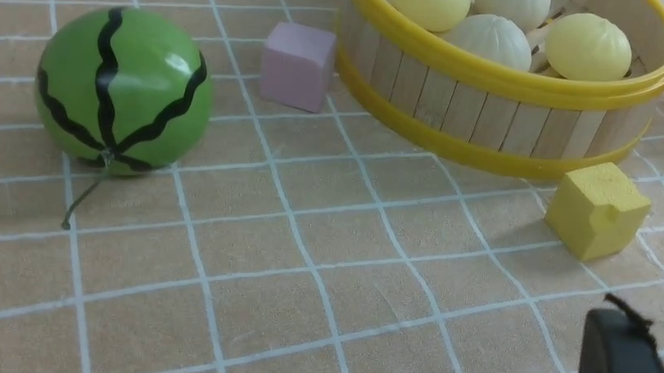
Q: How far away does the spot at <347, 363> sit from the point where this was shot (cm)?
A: Its depth is about 31.3 centimetres.
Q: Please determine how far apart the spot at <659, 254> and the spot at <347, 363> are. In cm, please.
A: The distance is about 20.0 centimetres.
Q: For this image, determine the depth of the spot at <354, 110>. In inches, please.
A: Approximately 17.5 inches.
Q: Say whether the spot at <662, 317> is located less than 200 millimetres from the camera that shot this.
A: nope
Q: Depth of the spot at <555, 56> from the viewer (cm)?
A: Roughly 44.1 centimetres.
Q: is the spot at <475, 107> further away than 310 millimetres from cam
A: yep
